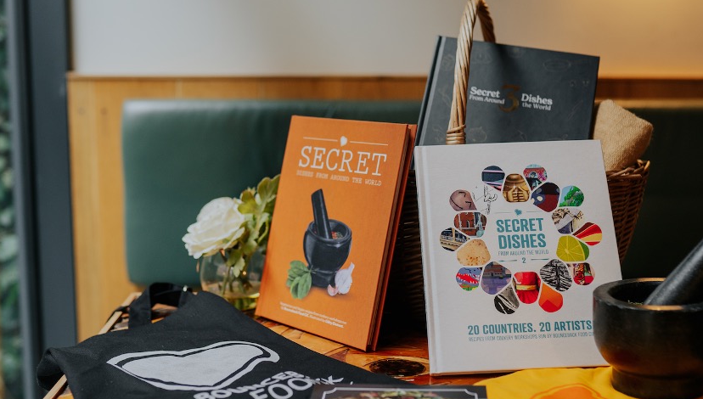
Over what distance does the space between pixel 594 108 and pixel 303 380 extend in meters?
0.69

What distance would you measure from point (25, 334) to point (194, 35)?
2.90 ft

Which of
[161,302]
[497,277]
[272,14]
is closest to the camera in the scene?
[497,277]

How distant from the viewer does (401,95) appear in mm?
1602

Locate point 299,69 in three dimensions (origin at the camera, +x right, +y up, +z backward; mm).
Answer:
(-130, 324, -1588)

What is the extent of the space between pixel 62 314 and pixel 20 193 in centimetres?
33

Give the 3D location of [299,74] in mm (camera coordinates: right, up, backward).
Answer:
(-130, 311, -1585)

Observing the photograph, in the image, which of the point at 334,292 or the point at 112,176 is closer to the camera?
the point at 334,292

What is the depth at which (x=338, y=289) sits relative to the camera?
34.3 inches

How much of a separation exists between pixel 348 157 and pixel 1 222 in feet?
3.83

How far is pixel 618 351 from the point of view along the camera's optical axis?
63 cm

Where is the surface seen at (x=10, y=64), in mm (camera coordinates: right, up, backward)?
(-853, 339, -1592)

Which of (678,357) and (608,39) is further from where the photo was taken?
(608,39)

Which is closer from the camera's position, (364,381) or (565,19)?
(364,381)

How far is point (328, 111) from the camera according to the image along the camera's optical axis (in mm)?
1461

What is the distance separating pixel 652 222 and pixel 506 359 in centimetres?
93

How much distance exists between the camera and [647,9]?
1.60 meters

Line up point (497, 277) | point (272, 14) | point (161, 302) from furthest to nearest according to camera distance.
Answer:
point (272, 14)
point (161, 302)
point (497, 277)

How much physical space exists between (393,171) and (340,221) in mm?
106

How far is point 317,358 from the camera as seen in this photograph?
2.46 ft

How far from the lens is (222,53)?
1.58 meters

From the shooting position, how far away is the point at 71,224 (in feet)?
5.36

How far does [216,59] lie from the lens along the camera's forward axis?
1583mm
